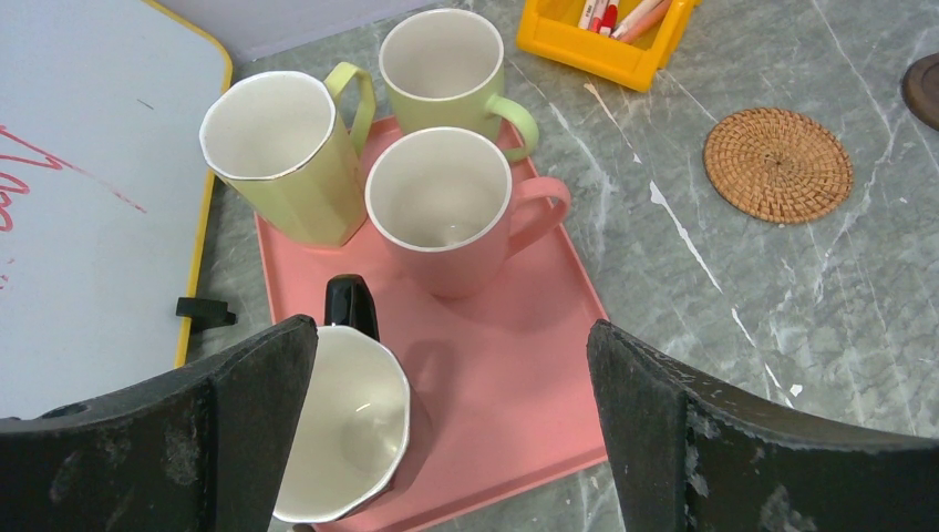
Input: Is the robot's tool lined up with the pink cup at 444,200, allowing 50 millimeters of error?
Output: no
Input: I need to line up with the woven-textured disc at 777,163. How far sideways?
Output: 24.5 centimeters to the right
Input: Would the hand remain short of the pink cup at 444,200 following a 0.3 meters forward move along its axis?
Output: no
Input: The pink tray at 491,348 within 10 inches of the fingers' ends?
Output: yes
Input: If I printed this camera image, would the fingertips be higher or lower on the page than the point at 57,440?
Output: higher
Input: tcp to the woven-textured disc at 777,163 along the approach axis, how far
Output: 21.8 centimeters
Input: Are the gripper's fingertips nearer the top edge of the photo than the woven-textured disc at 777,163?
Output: no
